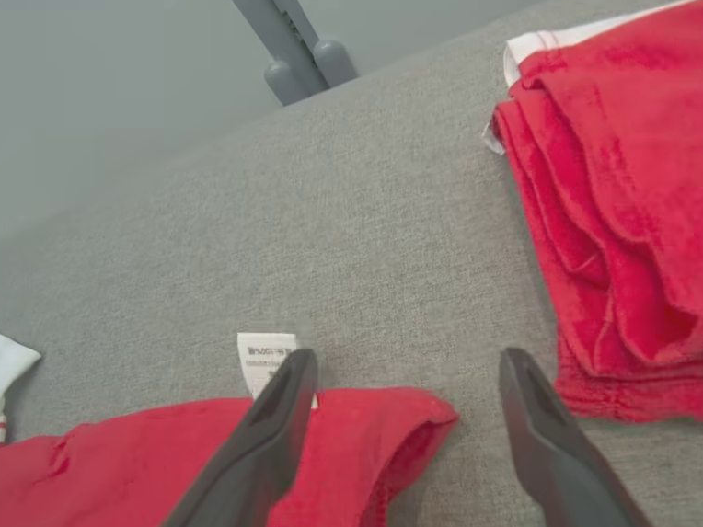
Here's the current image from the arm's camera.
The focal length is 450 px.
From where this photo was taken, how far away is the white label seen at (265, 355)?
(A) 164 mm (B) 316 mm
(A) 164 mm
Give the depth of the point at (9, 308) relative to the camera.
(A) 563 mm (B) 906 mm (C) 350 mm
(C) 350 mm
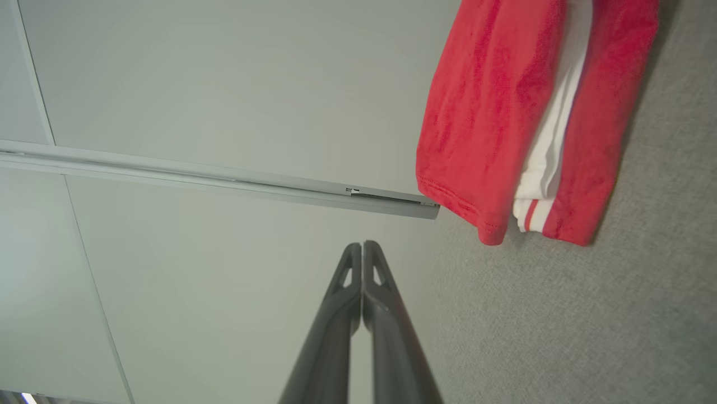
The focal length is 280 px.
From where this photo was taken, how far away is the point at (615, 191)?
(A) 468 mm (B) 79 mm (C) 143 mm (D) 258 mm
(C) 143 mm
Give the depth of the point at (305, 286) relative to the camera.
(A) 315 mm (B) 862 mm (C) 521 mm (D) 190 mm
(B) 862 mm
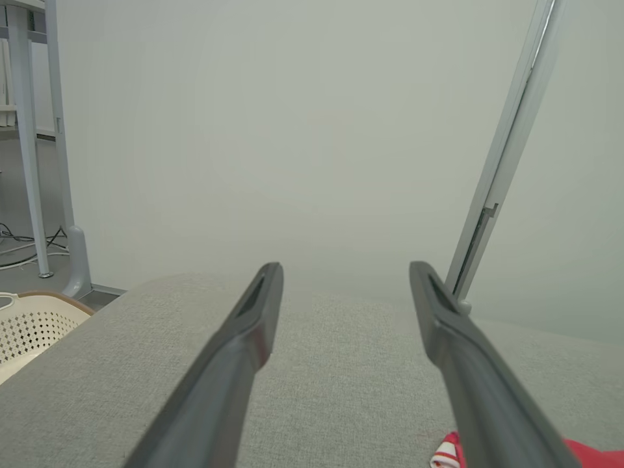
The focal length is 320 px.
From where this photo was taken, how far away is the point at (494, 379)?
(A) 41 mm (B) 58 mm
(B) 58 mm
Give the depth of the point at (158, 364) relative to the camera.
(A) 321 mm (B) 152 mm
(A) 321 mm
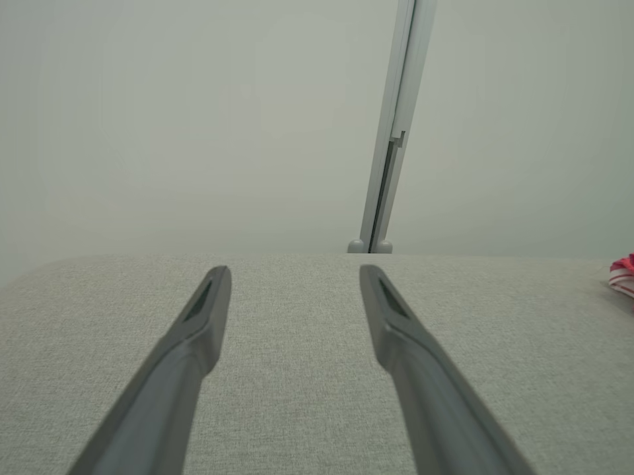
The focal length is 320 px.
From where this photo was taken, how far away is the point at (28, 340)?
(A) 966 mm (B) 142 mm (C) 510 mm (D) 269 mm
(D) 269 mm
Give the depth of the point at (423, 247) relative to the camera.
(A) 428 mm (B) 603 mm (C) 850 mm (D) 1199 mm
(C) 850 mm
